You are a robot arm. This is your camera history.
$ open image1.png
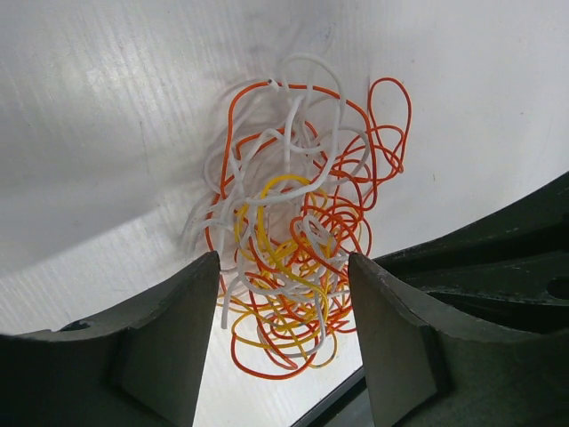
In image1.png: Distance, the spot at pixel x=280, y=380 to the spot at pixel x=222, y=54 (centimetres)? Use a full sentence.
A straight line from the spot at pixel x=280, y=380 to the spot at pixel x=222, y=54 would be 24.0 cm long.
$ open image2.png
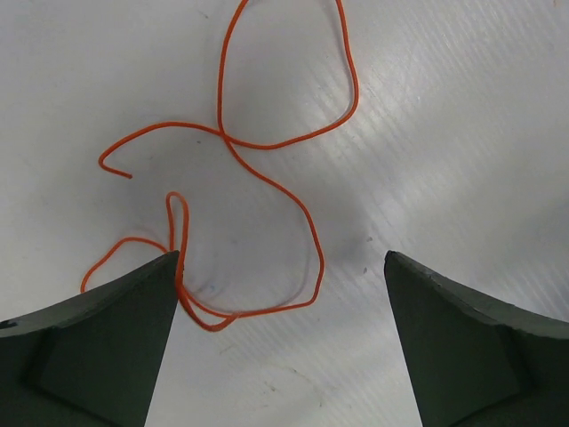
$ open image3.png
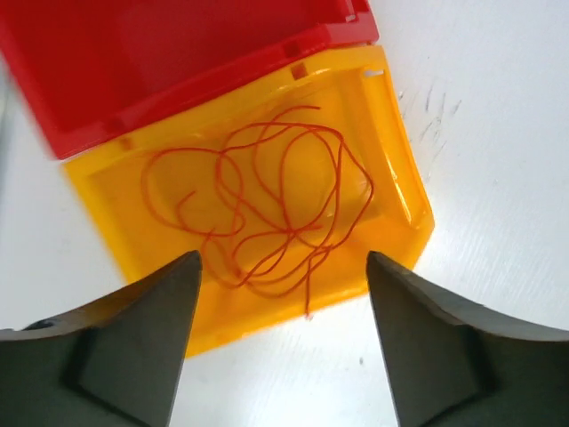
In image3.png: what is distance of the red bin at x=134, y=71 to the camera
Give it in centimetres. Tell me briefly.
The red bin at x=134, y=71 sits 22.4 cm from the camera.
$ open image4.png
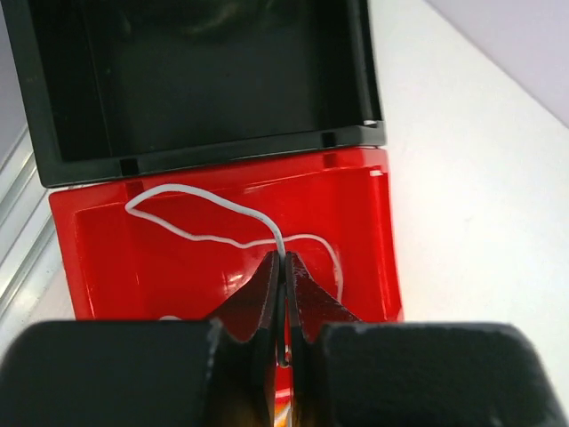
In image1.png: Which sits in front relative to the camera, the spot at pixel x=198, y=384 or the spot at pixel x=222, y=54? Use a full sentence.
When the spot at pixel x=198, y=384 and the spot at pixel x=222, y=54 are compared by distance to the camera, the closer is the spot at pixel x=198, y=384.
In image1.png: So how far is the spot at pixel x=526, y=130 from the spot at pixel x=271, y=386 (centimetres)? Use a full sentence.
From the spot at pixel x=526, y=130 to the spot at pixel x=271, y=386 it is 38.2 cm.
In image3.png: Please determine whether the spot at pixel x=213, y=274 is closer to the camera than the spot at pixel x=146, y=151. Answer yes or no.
no
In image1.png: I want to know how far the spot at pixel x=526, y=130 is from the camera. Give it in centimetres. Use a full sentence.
The camera sees the spot at pixel x=526, y=130 at a depth of 38.2 cm.
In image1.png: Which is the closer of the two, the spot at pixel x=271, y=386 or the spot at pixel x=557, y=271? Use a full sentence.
When the spot at pixel x=271, y=386 and the spot at pixel x=557, y=271 are compared by distance to the camera, the closer is the spot at pixel x=557, y=271.
